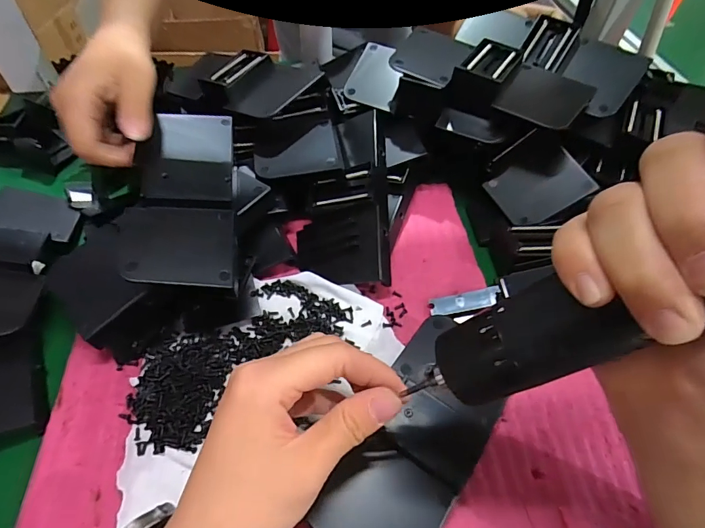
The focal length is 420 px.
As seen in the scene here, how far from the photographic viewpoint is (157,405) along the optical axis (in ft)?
0.894

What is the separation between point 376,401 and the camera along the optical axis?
0.203 metres

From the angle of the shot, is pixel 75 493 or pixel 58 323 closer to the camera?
pixel 75 493

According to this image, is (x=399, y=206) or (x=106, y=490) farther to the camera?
(x=399, y=206)

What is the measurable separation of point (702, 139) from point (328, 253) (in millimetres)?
259

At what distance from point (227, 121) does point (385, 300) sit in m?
0.199

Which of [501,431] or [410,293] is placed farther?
[410,293]

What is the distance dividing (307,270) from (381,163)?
0.113 m

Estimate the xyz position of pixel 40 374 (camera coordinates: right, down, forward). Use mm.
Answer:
(-221, 78, 298)

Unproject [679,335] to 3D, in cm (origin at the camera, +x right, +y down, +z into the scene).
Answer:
(9.0, 2.0, 11.9)

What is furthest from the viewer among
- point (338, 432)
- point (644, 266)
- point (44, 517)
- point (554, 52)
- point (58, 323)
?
point (554, 52)

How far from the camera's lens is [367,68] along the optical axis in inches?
16.01

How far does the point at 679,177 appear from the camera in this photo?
0.389ft

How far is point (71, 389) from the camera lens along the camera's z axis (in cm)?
28.8

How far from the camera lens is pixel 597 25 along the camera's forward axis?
1.870ft

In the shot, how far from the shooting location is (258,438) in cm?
18.3

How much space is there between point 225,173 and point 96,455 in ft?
0.659

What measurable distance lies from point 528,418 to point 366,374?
144 millimetres

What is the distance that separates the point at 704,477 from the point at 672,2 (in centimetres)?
60.0

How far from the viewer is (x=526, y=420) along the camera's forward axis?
0.930ft

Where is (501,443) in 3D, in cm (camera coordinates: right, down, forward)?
(9.6, 11.6, 27.5)

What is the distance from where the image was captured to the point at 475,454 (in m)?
0.255

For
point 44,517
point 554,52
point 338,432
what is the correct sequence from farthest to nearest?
point 554,52, point 44,517, point 338,432
